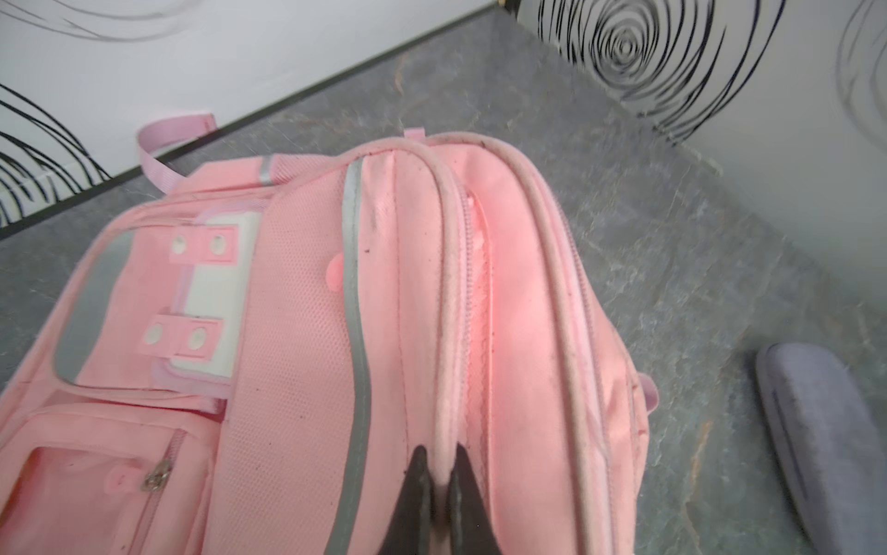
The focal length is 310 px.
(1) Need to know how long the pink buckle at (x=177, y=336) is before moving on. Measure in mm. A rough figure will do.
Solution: 50
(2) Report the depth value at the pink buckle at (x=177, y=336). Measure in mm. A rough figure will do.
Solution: 198
